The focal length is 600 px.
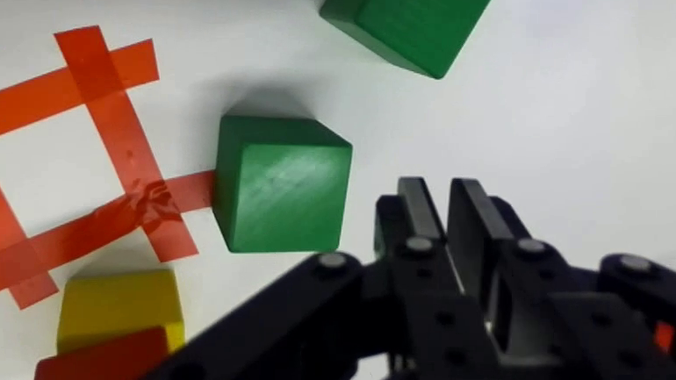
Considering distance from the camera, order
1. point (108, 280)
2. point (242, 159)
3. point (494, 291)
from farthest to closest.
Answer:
point (108, 280) > point (242, 159) > point (494, 291)

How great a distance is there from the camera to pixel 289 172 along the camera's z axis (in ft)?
0.81

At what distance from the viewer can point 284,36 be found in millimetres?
279

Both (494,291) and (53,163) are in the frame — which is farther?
(53,163)

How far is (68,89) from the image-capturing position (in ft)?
0.83

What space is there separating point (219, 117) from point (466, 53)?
134 millimetres

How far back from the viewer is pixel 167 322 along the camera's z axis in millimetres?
255

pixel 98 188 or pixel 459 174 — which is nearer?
pixel 98 188

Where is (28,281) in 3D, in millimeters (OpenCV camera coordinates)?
(-142, 42, 276)

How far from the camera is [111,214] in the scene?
10.97 inches

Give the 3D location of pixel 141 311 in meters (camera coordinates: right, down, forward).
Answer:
(-0.085, 0.052, 0.261)

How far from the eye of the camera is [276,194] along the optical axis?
9.72 inches

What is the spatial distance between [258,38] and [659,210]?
29.2 centimetres

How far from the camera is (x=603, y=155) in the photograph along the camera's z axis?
372mm

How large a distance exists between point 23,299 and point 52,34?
123 millimetres

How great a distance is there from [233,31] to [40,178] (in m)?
0.11

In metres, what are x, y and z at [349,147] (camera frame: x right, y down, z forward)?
(0.005, -0.018, 0.253)

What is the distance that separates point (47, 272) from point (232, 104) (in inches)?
4.52

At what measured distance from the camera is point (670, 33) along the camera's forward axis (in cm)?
35.9

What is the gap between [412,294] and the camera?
10.3cm

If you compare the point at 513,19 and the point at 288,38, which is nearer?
the point at 288,38

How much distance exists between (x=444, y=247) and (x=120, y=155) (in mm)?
189

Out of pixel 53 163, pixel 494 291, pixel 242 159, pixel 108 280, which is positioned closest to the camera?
pixel 494 291
